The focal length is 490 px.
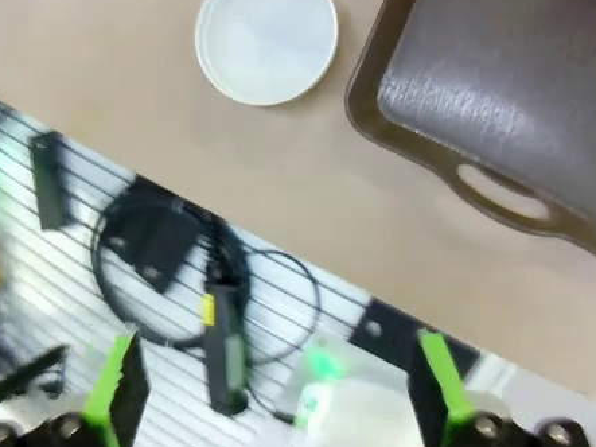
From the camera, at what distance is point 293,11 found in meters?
0.376

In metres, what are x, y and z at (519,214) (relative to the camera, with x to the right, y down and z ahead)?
(0.178, -0.006, 0.364)

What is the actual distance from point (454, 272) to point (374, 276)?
6.7cm

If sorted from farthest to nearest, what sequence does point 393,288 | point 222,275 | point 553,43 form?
point 222,275
point 393,288
point 553,43

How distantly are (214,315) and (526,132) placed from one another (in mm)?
394

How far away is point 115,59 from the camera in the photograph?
431 mm

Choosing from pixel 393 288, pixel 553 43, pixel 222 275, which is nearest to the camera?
pixel 553 43

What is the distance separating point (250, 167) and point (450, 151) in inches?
6.59

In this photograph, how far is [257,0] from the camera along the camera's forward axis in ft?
1.229

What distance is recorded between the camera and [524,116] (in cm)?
35.0

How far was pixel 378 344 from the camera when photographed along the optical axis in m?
0.558

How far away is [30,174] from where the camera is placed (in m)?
0.655

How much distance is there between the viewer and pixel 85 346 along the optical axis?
0.679 m

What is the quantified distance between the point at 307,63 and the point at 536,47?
18.7cm

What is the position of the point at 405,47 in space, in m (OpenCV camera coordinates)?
(0.087, -0.138, 0.365)

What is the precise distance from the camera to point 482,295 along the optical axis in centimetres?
38.8

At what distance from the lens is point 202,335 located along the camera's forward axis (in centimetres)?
62.0

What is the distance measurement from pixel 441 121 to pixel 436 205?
6.7 centimetres

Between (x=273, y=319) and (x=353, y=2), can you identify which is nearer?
(x=353, y=2)

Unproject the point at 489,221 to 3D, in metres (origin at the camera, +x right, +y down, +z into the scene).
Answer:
(0.155, -0.001, 0.376)

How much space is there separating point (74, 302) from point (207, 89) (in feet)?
1.411

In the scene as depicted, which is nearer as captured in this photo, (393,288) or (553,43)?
(553,43)

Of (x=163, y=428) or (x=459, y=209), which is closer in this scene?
(x=459, y=209)
